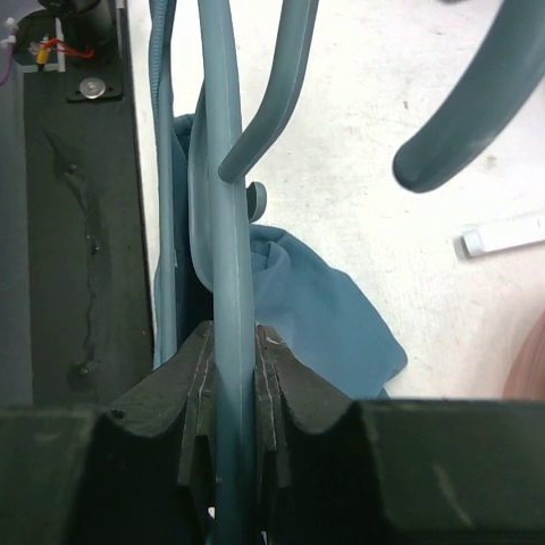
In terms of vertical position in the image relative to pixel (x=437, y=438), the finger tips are further up.
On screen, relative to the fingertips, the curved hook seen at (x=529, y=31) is higher.
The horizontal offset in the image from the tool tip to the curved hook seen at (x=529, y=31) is 3.8 cm right.
